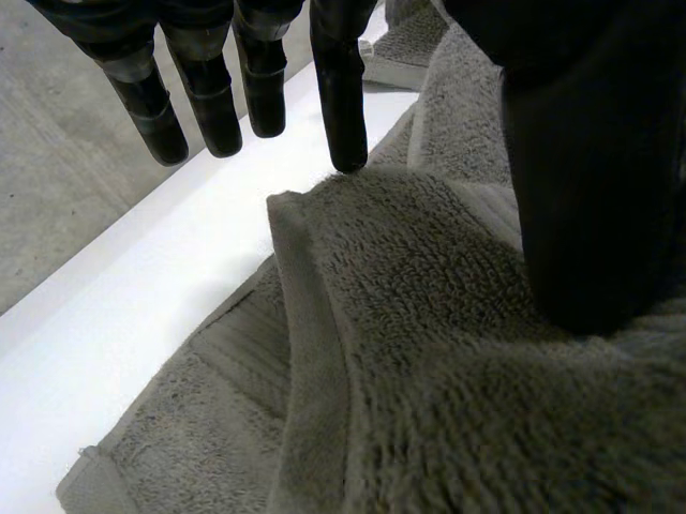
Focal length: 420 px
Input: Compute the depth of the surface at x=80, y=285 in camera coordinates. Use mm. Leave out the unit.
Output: 410
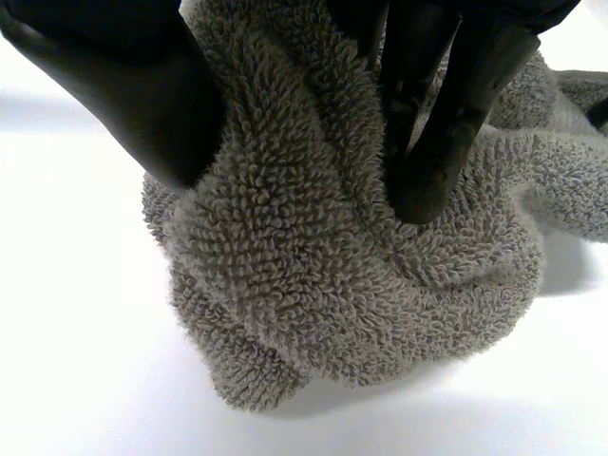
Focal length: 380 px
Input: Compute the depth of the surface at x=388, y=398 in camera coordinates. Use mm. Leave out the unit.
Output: 296
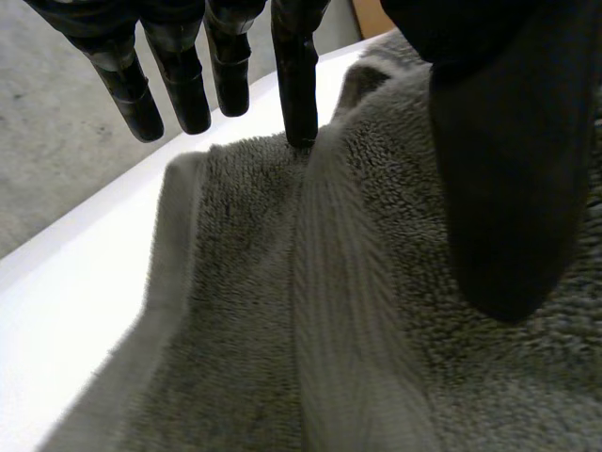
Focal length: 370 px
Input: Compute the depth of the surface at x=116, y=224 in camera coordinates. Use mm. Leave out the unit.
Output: 486
